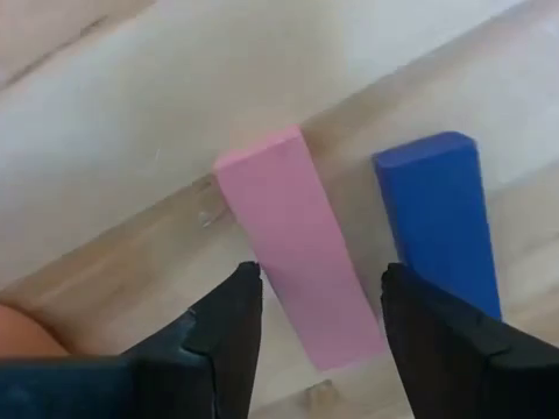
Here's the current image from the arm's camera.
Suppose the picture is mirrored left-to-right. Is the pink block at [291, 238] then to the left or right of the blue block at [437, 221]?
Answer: right
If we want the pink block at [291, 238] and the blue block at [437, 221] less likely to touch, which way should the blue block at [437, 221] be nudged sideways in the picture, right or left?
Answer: right
